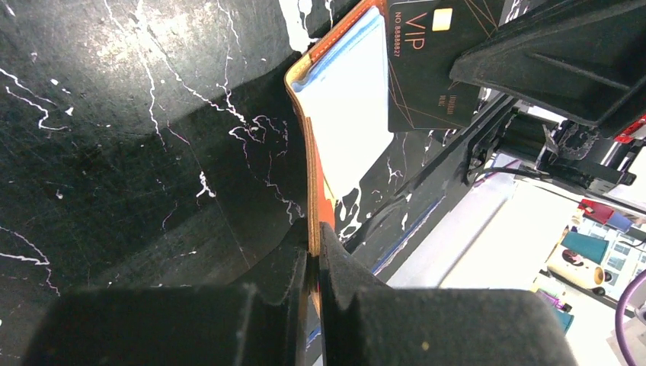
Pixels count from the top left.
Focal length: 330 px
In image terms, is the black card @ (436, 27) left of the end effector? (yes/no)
no

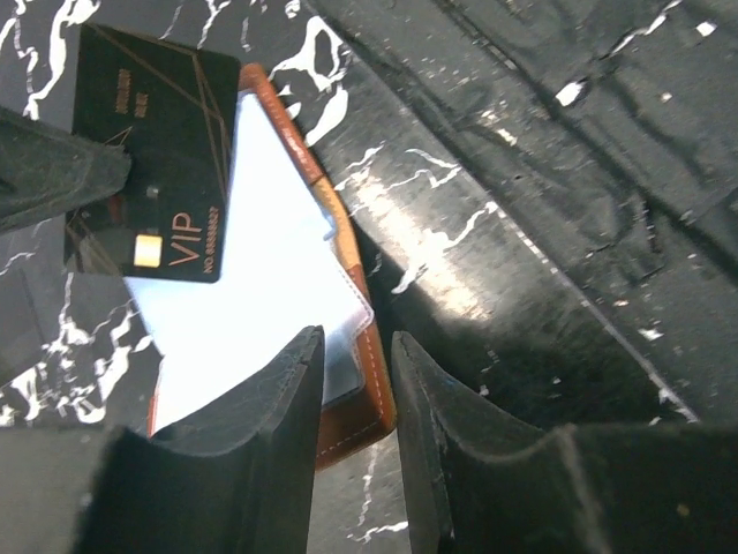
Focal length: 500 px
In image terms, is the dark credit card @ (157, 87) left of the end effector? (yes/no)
yes

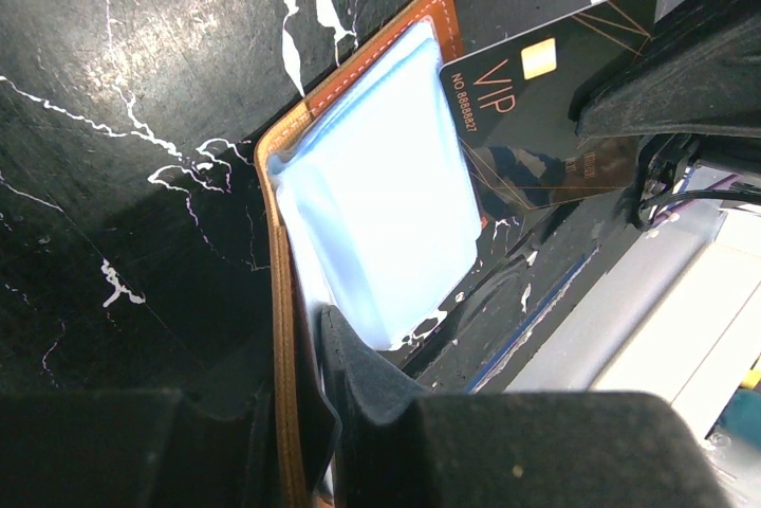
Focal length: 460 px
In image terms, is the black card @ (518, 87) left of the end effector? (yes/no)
no

